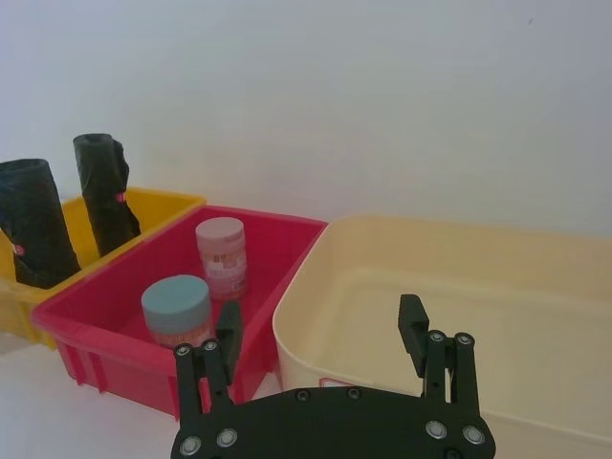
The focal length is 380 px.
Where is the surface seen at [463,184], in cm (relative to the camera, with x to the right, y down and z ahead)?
(19.6, -5.6, 45.9)

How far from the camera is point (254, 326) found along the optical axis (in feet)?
0.884

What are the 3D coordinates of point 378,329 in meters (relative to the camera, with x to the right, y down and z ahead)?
(0.074, 0.098, 0.372)

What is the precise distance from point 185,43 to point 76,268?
31.3cm

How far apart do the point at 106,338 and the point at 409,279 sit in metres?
0.314

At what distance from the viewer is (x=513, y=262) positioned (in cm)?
40.0

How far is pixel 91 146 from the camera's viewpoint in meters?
0.396

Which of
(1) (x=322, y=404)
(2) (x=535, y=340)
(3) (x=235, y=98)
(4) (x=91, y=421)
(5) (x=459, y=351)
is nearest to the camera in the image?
(1) (x=322, y=404)

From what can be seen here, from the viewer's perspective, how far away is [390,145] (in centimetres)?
46.9

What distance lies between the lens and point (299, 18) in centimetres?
43.6

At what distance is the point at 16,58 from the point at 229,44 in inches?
15.33

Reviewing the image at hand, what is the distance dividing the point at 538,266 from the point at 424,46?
266 millimetres

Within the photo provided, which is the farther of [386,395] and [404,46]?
[404,46]

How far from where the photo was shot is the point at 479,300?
402 millimetres

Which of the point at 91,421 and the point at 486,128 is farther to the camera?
the point at 486,128

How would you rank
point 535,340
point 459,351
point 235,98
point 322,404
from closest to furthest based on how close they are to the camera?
point 322,404 < point 459,351 < point 535,340 < point 235,98

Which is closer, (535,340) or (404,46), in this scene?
(535,340)

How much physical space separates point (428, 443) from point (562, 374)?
0.296 m

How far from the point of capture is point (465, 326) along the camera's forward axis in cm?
37.1

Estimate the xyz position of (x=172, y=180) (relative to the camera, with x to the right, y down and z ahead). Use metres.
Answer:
(-0.210, -0.080, 0.607)

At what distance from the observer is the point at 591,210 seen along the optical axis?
0.426 m

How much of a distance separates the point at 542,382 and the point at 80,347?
1.190ft

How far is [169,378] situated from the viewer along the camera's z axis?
0.806 feet
